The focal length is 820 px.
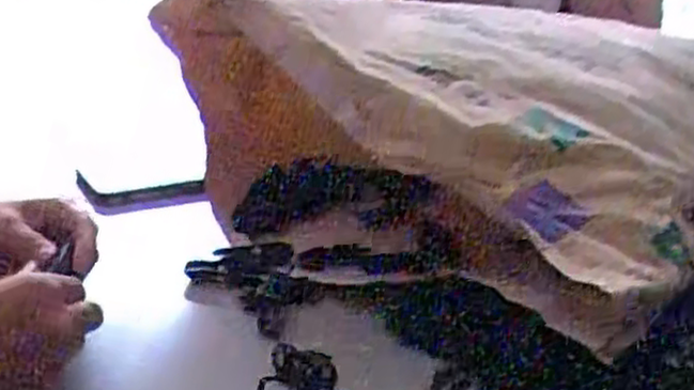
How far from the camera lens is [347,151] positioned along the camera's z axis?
78.2 cm

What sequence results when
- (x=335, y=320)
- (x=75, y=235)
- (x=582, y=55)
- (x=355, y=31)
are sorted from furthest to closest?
1. (x=582, y=55)
2. (x=355, y=31)
3. (x=335, y=320)
4. (x=75, y=235)

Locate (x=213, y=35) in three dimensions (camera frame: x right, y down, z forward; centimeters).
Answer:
(-12.0, -14.3, 74.1)

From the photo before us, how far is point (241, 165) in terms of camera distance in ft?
2.630

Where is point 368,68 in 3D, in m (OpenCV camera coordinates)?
(0.018, -0.110, 0.728)

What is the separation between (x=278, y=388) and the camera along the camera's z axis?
1.765 feet

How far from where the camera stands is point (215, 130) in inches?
30.89

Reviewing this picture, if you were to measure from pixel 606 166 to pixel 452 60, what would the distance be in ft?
0.593

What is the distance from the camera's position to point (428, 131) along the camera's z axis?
2.367 feet

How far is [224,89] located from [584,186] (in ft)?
1.061

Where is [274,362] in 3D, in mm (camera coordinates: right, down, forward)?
(-50, 116, 564)

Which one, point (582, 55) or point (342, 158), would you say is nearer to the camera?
point (342, 158)

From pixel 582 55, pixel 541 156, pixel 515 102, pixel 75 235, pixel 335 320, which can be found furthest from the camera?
pixel 582 55

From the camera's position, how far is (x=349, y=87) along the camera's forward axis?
2.416 ft

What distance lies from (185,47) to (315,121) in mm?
135

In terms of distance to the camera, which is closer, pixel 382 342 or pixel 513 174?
pixel 382 342

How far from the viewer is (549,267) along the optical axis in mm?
588

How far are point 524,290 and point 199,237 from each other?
1.161ft

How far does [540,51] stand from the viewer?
3.137 ft

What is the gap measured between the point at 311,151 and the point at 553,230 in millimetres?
256

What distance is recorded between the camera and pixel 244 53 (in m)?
0.739

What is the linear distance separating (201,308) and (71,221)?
126 mm

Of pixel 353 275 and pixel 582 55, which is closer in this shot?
pixel 353 275
